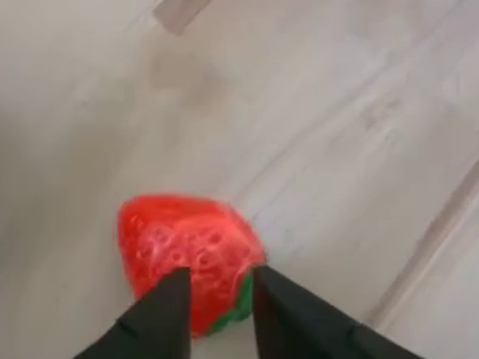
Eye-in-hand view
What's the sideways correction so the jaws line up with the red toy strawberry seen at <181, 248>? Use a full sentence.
Compared with the fingertips, the red toy strawberry seen at <181, 248> sits off to the side by 0.011 m left.
